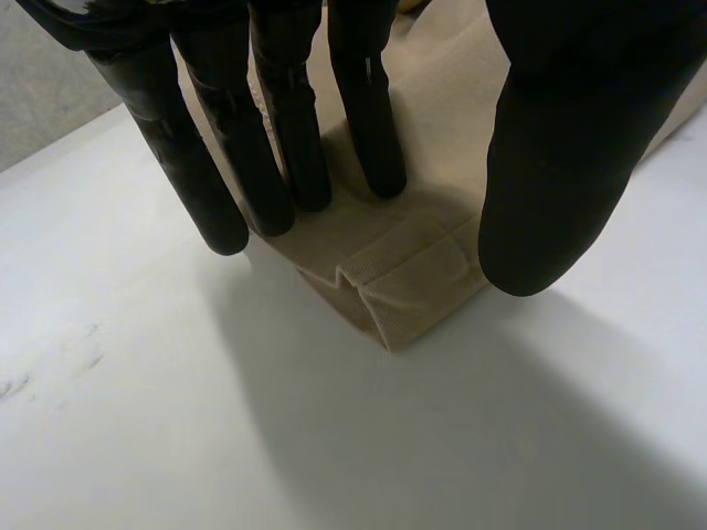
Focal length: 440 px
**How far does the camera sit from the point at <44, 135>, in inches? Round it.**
24 in

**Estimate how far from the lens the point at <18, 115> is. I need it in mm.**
593 mm

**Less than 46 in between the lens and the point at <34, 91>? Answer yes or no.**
Yes

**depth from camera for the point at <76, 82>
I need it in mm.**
606 mm

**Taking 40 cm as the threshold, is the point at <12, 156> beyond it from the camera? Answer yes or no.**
Yes

